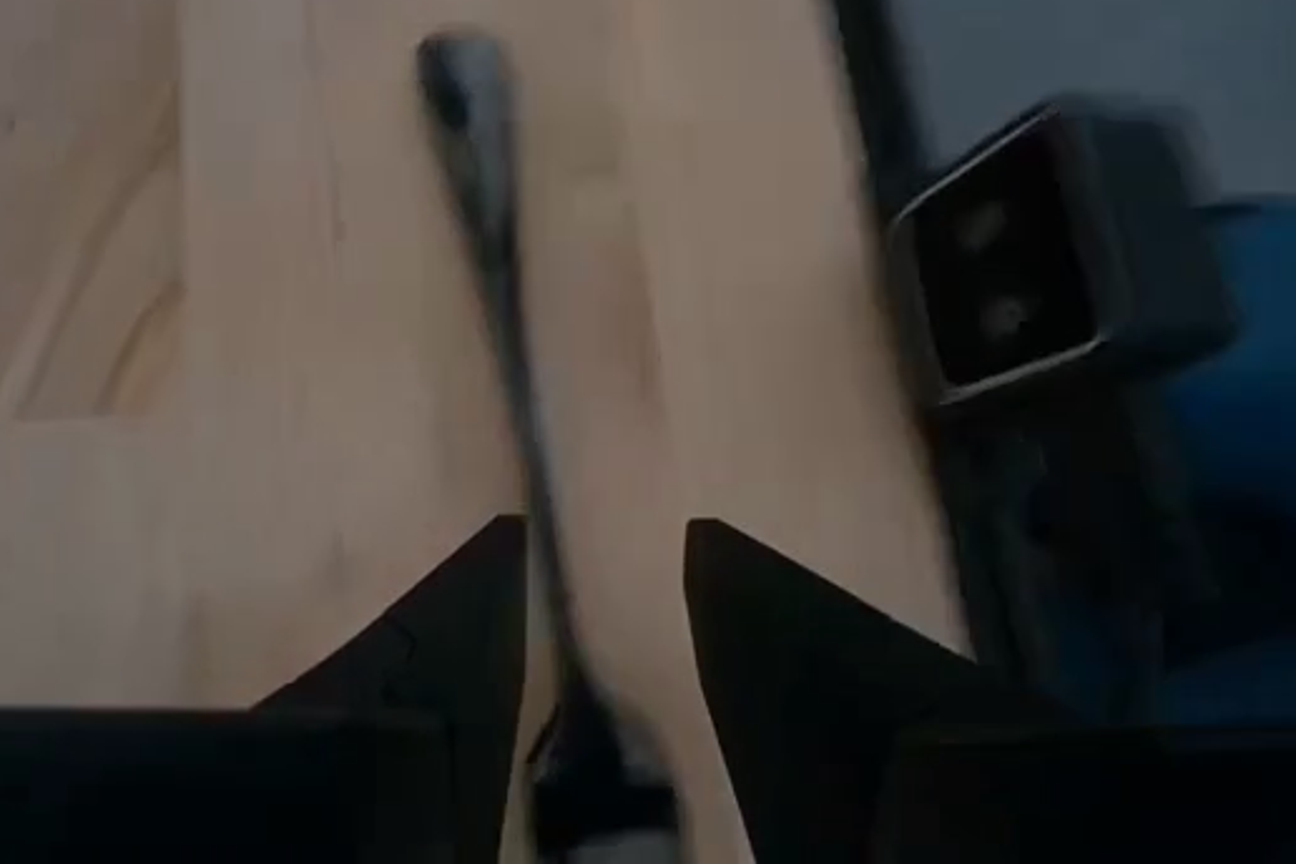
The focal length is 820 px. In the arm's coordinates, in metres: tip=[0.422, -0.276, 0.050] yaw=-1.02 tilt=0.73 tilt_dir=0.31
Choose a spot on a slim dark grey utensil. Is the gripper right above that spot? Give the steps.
Slim dark grey utensil: pixel (601, 799)
Going straight down, the gripper lands at: (546, 606)
Error right in the image ≈ 0.010 m
Error up in the image ≈ -0.033 m
Image right, in the arm's axes = (cos(yaw), sin(yaw)) = (cos(-1.02), sin(-1.02)) = (0.523, -0.852)
Image up, in the arm's axes = (-sin(yaw), cos(yaw)) = (0.852, 0.523)
Move = error right × image right + error up × image up = 0.010 × (0.523, -0.852) + (-0.033) × (0.852, 0.523) = (-0.023, -0.026) m
Target = tip + move = (0.422, -0.276) + (-0.023, -0.026) = (0.399, -0.302) m
Length of the move = √((-0.023)² + (-0.026)²) = 0.035 m
Lined up (within 0.02 m)? 0.035 ≥ 0.02, so no
